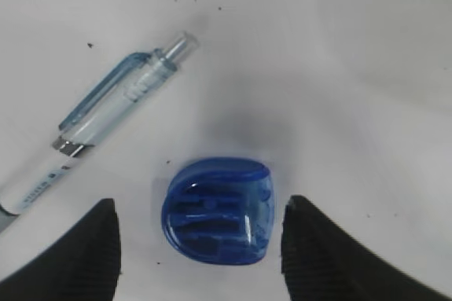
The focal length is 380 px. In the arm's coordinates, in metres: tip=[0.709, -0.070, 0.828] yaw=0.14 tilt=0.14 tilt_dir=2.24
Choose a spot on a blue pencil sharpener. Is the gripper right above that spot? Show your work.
Blue pencil sharpener: at (218, 211)
Where the gripper would land: (200, 186)
Offset right in the picture ≈ 0.006 m
Offset up in the picture ≈ -0.010 m
Picture right, in the arm's axes = (cos(yaw), sin(yaw)) = (cos(0.14), sin(0.14)) = (0.990, 0.140)
Picture up, in the arm's axes = (-sin(yaw), cos(yaw)) = (-0.140, 0.990)
Move = offset right * picture right + offset up * picture up = 0.006 * (0.990, 0.140) + (-0.010) * (-0.140, 0.990) = (0.007, -0.009) m
Target = tip + move = (0.709, -0.070) + (0.007, -0.009) = (0.716, -0.079) m
Distance to move = sqrt(0.007^2 + (-0.009)^2) = 0.011 m
Lined up (within 0.02 m)? 0.011 < 0.02, so yes
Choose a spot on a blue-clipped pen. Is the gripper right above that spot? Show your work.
Blue-clipped pen: at (83, 134)
Where the gripper would land: (200, 186)
Offset right in the picture ≈ -0.044 m
Offset up in the picture ≈ 0.015 m
Picture right, in the arm's axes = (cos(yaw), sin(yaw)) = (cos(0.14), sin(0.14)) = (0.990, 0.140)
Picture up, in the arm's axes = (-sin(yaw), cos(yaw)) = (-0.140, 0.990)
Move = offset right * picture right + offset up * picture up = -0.044 * (0.990, 0.140) + 0.015 * (-0.140, 0.990) = (-0.046, 0.009) m
Target = tip + move = (0.709, -0.070) + (-0.046, 0.009) = (0.663, -0.061) m
Distance to move = sqrt((-0.046)^2 + 0.009^2) = 0.047 m
Lined up (within 0.02 m)? 0.047 >= 0.02, so no
